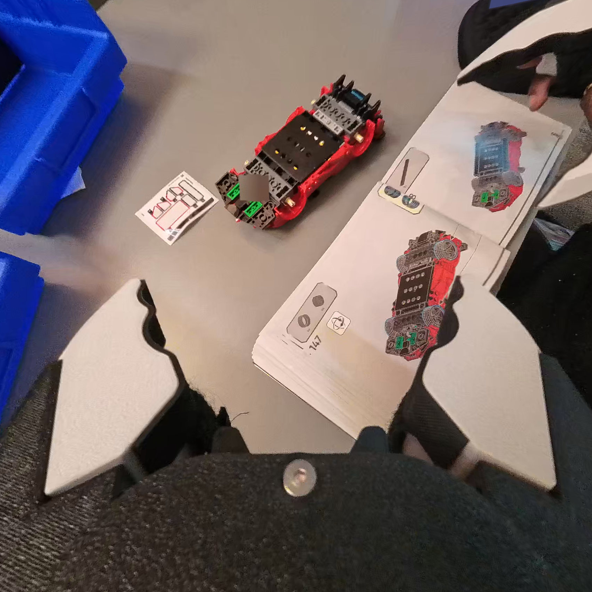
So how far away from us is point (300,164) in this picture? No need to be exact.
Looks like 0.24 meters.
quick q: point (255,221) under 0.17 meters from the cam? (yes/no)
No
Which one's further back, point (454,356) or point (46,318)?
Point (46,318) is more distant.
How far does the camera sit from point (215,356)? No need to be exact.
0.25 meters or so.
